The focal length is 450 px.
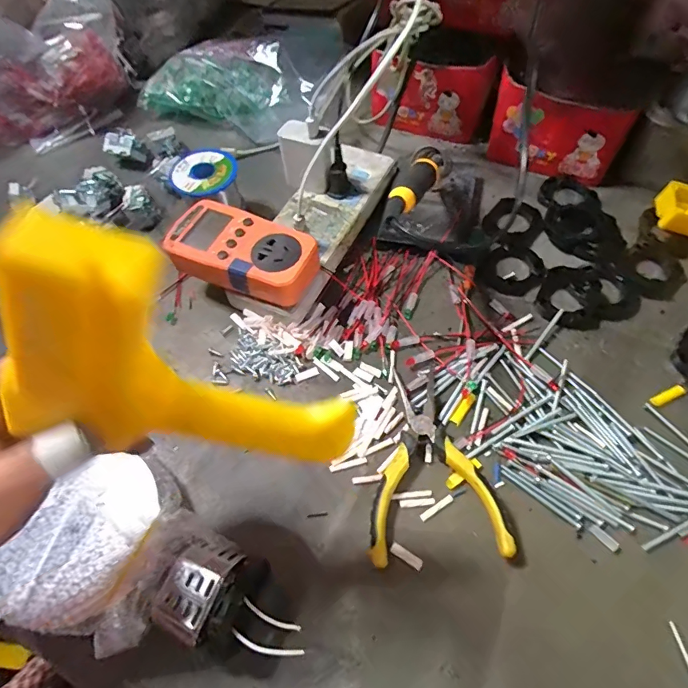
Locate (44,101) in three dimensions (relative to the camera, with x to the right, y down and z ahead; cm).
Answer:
(-36.2, -29.3, 54.1)

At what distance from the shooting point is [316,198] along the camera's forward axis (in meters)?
0.451

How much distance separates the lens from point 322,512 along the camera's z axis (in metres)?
0.327

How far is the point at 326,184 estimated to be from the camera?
1.476 feet

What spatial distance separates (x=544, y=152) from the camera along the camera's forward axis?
1.588 ft

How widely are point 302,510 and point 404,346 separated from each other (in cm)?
16.0

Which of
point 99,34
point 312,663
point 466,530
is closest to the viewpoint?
point 312,663

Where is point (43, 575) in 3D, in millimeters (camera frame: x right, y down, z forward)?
(-196, 152, 292)

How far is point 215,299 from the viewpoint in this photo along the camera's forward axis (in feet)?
1.447

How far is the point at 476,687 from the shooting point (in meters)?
0.274

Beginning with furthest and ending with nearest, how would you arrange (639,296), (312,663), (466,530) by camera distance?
(639,296)
(466,530)
(312,663)

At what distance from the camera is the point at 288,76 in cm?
55.4

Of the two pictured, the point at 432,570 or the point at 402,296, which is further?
the point at 402,296

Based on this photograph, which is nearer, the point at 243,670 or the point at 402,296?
the point at 243,670

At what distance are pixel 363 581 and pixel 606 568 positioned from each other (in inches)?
6.50

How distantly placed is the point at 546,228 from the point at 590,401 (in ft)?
0.621

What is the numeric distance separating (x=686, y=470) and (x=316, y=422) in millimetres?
298

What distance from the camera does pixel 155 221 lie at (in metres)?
0.485

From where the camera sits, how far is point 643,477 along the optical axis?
0.329 metres

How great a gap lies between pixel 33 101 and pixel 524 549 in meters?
0.714

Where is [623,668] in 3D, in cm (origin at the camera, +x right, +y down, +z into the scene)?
(17.3, 20.1, 27.6)

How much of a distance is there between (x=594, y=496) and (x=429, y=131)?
0.431 m
